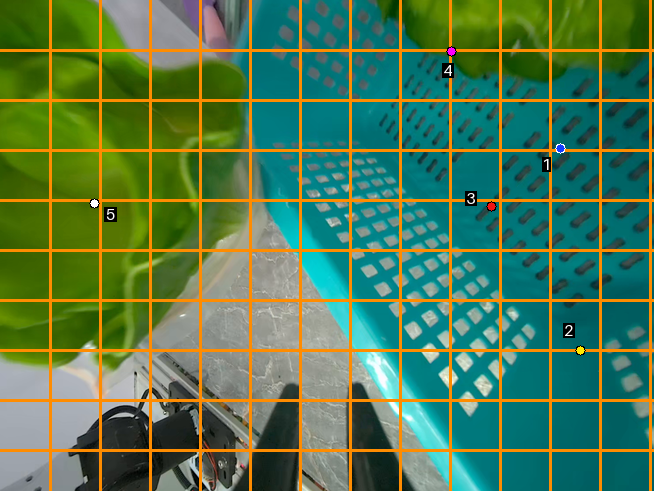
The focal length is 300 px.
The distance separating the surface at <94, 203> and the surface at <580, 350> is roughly 22 cm.
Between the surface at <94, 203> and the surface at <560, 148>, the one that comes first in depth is the surface at <94, 203>.
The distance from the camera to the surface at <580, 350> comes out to 15 cm.
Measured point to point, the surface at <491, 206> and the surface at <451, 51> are 9 cm apart.
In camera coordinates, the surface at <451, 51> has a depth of 17 cm.
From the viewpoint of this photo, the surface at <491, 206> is 19 cm away.
